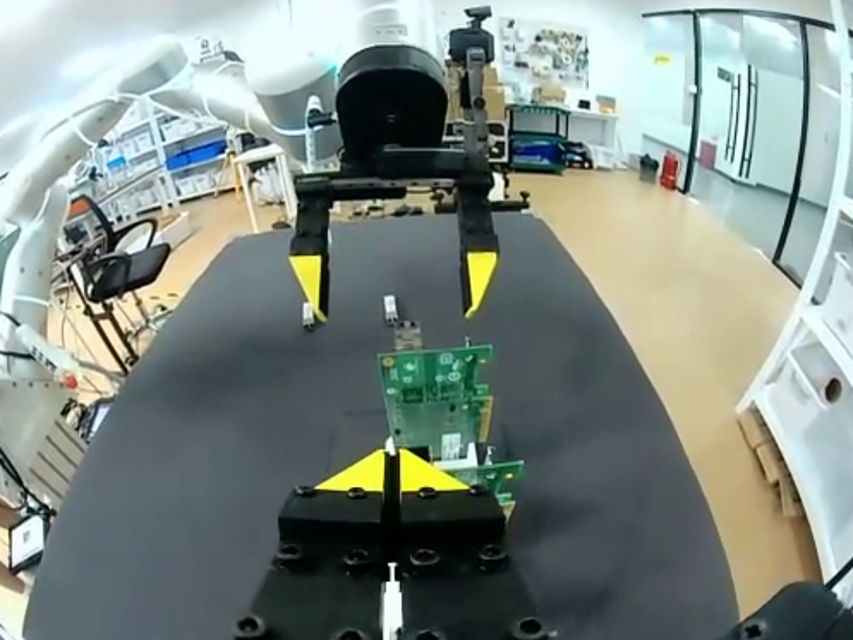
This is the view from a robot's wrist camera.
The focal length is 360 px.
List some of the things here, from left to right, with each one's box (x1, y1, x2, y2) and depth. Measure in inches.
1. black office chair: [72, 196, 172, 372]; 51.5 in
2. blue storage bin: [187, 139, 227, 163]; 133.4 in
3. cardboard box: [484, 86, 506, 122]; 106.9 in
4. cardboard box: [532, 84, 566, 105]; 134.5 in
5. red fire extinguisher: [659, 151, 680, 190]; 125.0 in

